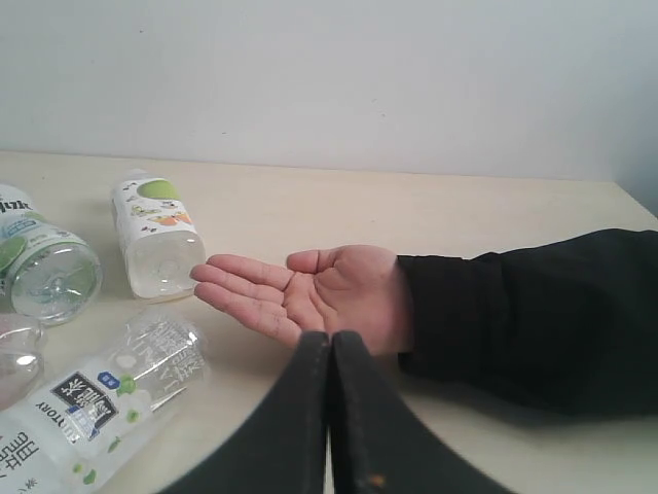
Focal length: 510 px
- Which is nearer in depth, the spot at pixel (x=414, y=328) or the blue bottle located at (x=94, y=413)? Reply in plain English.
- The blue bottle located at (x=94, y=413), by the look of it.
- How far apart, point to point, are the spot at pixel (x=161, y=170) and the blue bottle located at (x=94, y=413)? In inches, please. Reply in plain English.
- Roughly 17.3 inches in a straight line.
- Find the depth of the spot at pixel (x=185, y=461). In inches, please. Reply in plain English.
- It's 12.2 inches away.
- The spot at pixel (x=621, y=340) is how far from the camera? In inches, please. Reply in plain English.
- I'd estimate 11.6 inches.
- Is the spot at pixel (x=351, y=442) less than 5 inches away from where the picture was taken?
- yes
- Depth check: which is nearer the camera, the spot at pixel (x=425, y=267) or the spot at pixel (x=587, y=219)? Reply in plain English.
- The spot at pixel (x=425, y=267), by the look of it.
